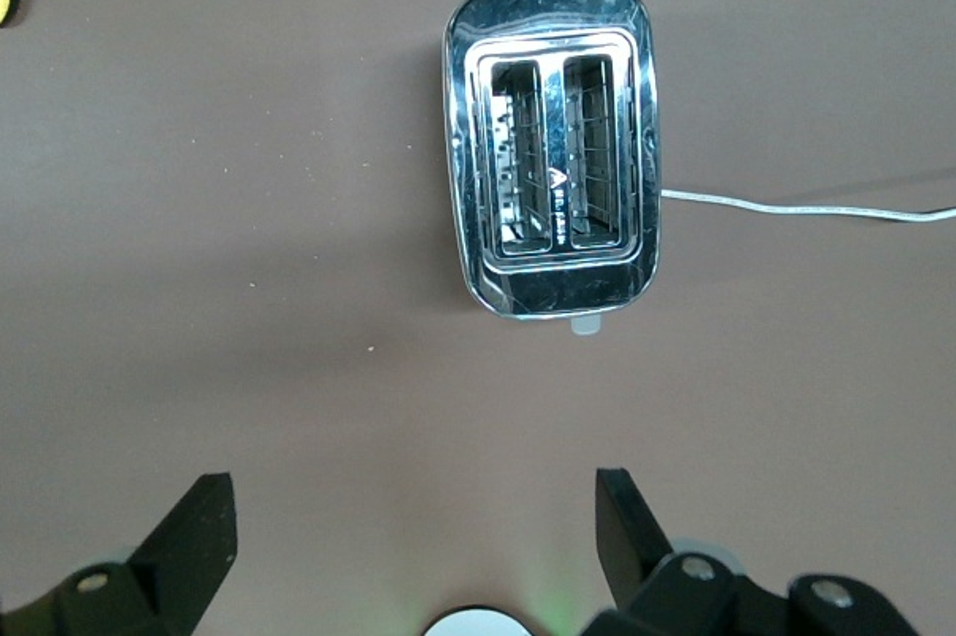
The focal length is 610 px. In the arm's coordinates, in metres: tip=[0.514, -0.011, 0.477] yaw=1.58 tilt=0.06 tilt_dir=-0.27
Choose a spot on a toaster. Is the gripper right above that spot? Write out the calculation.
Toaster: pixel (556, 144)
Going straight down, the gripper lands at: (449, 237)
Gap right in the image ≈ 0.083 m
Gap up in the image ≈ 0.090 m
Image right, in the arm's axes = (cos(yaw), sin(yaw)) = (cos(1.58), sin(1.58)) = (-0.009, 1.000)
Image up, in the arm's axes = (-sin(yaw), cos(yaw)) = (-1.000, -0.009)
Move = gap right × image right + gap up × image up = 0.083 × (-0.009, 1.000) + 0.090 × (-1.000, -0.009) = (-0.091, 0.082) m
Target = tip + move = (0.514, -0.011) + (-0.091, 0.082) = (0.423, 0.071) m
Distance to move = √((-0.091)² + 0.082²) = 0.122 m
Lined up (within 0.02 m)? 0.122 ≥ 0.02, so no
